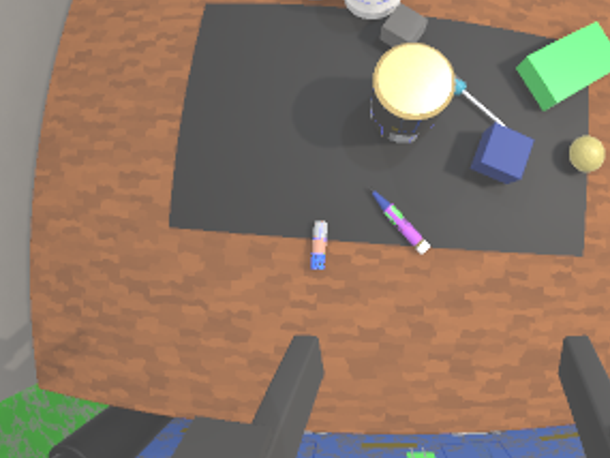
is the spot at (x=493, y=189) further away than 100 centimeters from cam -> no
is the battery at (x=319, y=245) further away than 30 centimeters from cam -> yes
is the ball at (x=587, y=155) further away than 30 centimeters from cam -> yes
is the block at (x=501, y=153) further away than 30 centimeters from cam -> yes
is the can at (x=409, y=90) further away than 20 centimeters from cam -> yes
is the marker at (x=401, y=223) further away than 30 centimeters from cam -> yes
